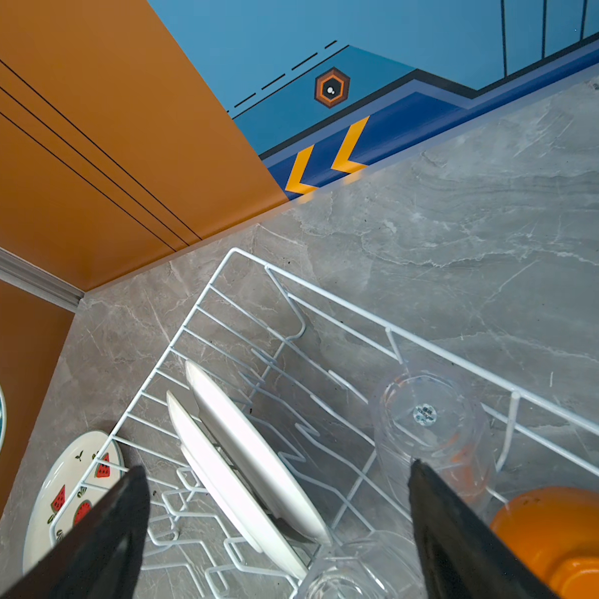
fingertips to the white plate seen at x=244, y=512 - left: 19 mm; down: 122 mm; forward: 67 mm
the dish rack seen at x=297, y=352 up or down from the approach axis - down
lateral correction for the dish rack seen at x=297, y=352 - right
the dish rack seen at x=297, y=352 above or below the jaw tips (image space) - above
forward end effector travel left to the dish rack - 267 mm
